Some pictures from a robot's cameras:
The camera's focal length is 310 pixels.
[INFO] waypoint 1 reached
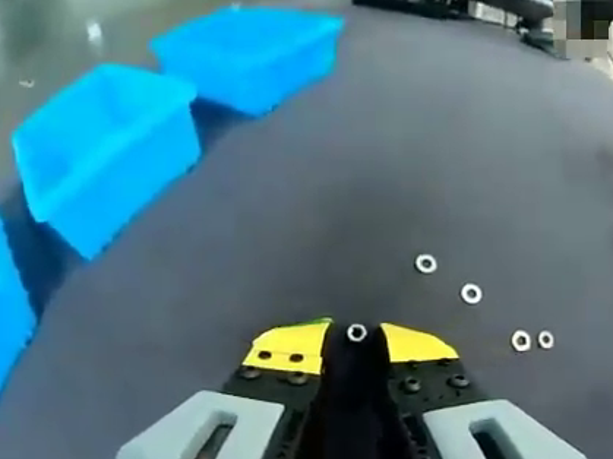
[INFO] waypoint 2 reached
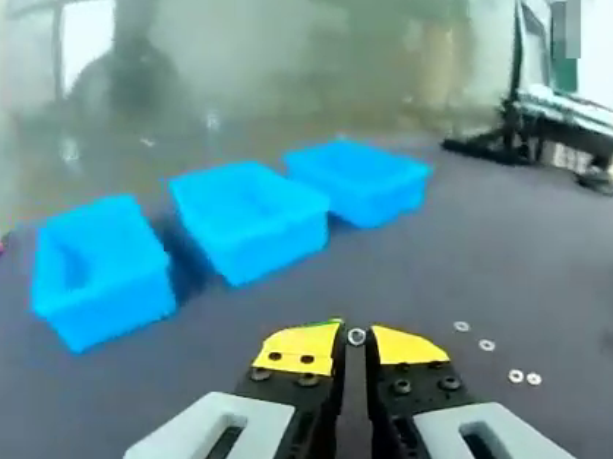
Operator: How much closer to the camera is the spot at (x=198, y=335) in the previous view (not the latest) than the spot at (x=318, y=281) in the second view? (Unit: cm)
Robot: 14.4 cm
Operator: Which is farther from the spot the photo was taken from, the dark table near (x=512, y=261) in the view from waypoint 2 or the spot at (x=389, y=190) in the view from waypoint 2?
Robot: The spot at (x=389, y=190) in the view from waypoint 2
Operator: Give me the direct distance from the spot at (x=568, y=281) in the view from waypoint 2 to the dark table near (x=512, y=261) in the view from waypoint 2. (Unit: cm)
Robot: 6.6 cm
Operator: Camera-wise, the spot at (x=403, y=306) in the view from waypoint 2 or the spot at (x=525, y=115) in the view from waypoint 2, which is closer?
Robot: The spot at (x=403, y=306) in the view from waypoint 2
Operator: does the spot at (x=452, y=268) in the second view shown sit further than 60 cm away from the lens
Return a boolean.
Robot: False
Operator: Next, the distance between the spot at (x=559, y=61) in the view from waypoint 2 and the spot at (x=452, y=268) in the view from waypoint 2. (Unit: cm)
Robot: 135.0 cm
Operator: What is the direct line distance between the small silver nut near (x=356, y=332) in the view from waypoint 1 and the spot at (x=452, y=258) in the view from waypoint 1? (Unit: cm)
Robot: 6.2 cm
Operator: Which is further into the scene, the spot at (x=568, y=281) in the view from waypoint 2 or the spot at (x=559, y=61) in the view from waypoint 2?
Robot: The spot at (x=559, y=61) in the view from waypoint 2
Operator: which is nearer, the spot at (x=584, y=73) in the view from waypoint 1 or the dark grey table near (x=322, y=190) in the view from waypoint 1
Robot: The dark grey table near (x=322, y=190) in the view from waypoint 1
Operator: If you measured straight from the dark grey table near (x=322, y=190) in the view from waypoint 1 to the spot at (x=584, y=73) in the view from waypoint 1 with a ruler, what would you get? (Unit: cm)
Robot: 51.2 cm
